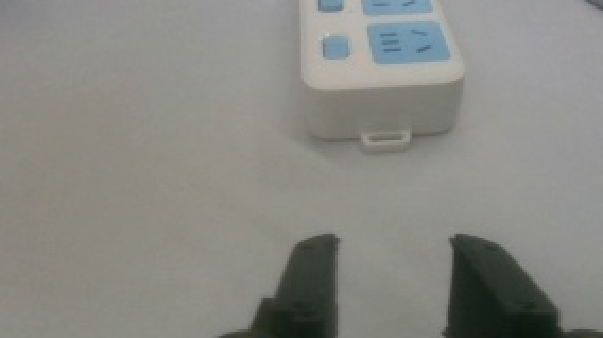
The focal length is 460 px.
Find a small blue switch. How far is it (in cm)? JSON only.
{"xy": [334, 43], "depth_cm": 21.0}
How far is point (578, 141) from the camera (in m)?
0.21
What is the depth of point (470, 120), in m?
0.22
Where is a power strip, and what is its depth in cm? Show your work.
Position in the image: (381, 54)
Endpoints: (302, 69), (463, 69)
Apparent span = 463 - 302 = 161 px
Physical span ≈ 6.9 cm
Distance = focal length × physical span / apparent span = 460 × 6.9 / 161 = 19.7 cm
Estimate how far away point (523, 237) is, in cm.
18.0
